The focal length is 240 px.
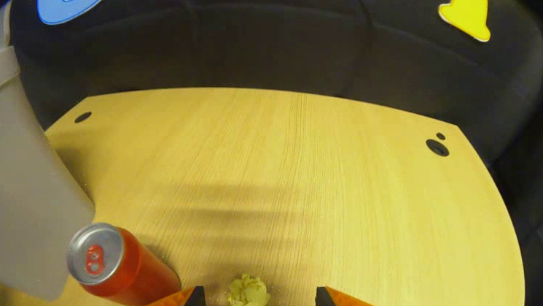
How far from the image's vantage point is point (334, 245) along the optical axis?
225mm

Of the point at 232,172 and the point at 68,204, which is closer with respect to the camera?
the point at 68,204

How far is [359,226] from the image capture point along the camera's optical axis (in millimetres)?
245

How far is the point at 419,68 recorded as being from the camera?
0.458 metres

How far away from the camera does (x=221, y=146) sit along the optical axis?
1.159ft

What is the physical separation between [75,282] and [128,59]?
617 mm

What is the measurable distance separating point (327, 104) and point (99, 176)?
466 millimetres

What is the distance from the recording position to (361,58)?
1.573ft

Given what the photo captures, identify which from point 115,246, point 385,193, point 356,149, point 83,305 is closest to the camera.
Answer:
point 115,246

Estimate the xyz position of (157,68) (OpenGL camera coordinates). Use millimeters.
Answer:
(-294, 275, -544)

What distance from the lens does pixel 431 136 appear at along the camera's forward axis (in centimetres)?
44.9

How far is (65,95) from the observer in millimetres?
504

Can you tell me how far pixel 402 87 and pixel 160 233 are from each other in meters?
0.624

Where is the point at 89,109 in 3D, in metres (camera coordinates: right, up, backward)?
(-0.494, 0.169, -0.496)

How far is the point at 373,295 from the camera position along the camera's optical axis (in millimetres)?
176

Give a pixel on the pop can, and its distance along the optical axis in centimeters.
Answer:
(122, 275), 10.1 centimeters

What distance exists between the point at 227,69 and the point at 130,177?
391 mm

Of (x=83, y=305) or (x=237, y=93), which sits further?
(x=237, y=93)
